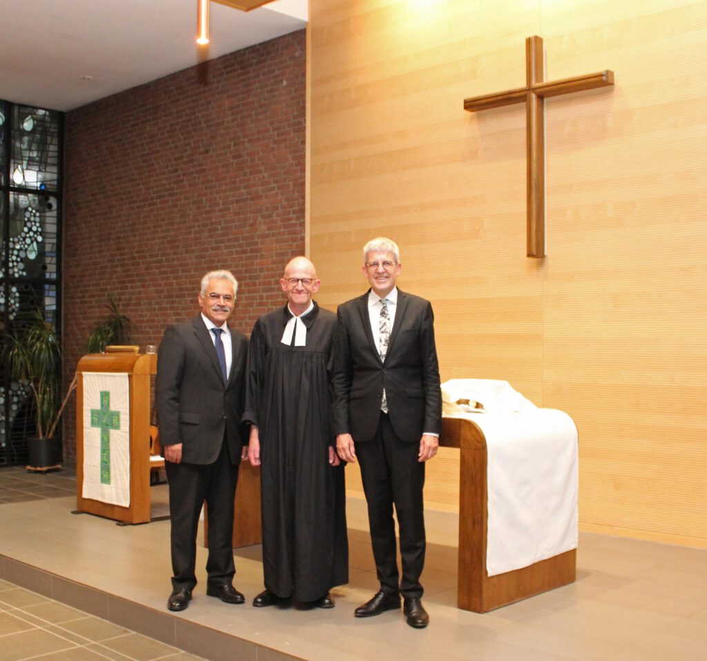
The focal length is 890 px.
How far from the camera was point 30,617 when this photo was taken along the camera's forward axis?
437 centimetres

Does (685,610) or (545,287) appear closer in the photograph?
(685,610)

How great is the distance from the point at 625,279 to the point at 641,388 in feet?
2.22

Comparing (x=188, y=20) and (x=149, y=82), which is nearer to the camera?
(x=188, y=20)

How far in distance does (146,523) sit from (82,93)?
543cm

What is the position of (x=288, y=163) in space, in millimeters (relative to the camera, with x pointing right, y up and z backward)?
(-565, 1450, -7668)

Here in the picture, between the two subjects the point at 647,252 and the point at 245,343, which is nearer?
the point at 245,343

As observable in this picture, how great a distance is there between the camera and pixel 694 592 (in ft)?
13.8

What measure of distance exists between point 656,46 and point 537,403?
2347mm

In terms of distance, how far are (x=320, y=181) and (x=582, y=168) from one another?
7.85 ft

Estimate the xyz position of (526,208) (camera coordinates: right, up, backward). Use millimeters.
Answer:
(1151, 815, -5891)

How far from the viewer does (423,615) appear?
3680 millimetres

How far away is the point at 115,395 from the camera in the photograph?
19.9 feet

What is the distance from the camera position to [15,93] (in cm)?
938

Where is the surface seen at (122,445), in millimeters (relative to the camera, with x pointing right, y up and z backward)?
(-1554, -773, -5957)

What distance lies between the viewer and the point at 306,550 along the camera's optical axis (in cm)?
387

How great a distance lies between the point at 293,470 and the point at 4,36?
556 centimetres

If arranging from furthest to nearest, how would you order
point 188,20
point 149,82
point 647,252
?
point 149,82
point 188,20
point 647,252

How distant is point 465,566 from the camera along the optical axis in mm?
3883

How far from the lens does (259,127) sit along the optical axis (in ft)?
26.0

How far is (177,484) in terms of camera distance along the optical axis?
4078 millimetres

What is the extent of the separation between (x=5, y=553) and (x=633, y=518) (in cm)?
374

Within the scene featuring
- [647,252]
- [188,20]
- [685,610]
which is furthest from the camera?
[188,20]
